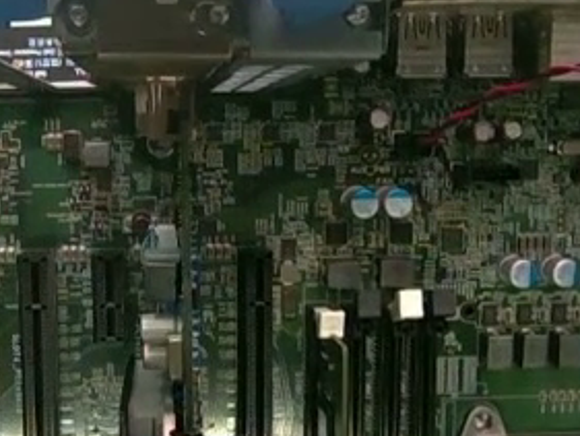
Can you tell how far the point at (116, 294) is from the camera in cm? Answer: approximately 22.3 cm
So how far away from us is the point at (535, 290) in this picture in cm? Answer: approximately 24.8 cm
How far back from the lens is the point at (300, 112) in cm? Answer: approximately 23.2 cm
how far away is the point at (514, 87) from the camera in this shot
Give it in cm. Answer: approximately 19.7 cm
